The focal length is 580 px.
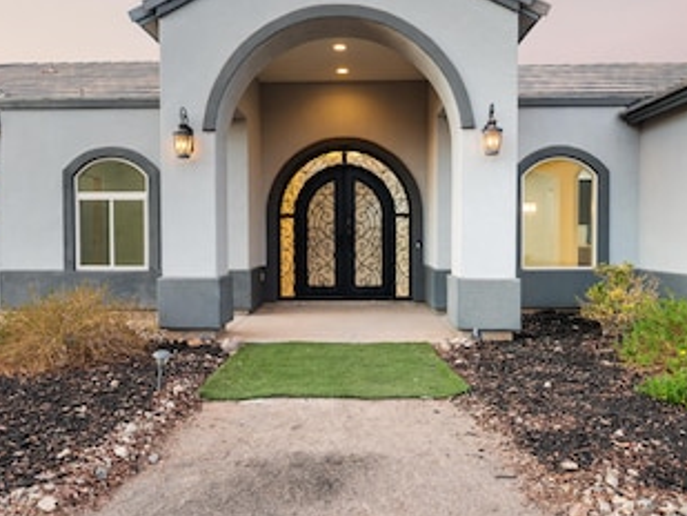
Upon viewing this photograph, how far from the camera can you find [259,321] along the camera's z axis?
9.39 m

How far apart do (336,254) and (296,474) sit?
320 inches

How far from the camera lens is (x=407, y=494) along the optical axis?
3.44 meters

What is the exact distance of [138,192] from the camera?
10146 millimetres

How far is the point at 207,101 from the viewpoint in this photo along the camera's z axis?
774cm

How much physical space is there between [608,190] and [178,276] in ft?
24.5

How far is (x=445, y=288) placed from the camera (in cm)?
1022

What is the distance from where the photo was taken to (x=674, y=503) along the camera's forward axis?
3217 millimetres

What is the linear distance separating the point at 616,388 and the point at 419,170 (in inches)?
258

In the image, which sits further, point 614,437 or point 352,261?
point 352,261

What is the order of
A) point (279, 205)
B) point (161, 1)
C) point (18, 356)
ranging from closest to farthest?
1. point (18, 356)
2. point (161, 1)
3. point (279, 205)

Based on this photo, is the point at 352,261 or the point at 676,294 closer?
the point at 676,294

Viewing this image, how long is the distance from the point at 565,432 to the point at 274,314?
638 centimetres

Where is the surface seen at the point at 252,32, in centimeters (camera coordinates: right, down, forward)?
(-123, -303, 772)

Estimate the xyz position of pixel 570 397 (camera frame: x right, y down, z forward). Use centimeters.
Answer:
(202, 124, 531)

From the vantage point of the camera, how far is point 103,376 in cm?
576

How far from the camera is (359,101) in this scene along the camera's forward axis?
36.7ft

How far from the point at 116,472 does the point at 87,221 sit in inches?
291

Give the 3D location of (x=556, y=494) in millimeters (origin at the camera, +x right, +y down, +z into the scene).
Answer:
(1234, 1372, 3439)

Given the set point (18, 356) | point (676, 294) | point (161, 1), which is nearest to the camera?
point (18, 356)

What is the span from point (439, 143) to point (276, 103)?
127 inches

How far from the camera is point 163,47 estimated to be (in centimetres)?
777

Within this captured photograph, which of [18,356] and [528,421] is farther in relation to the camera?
[18,356]
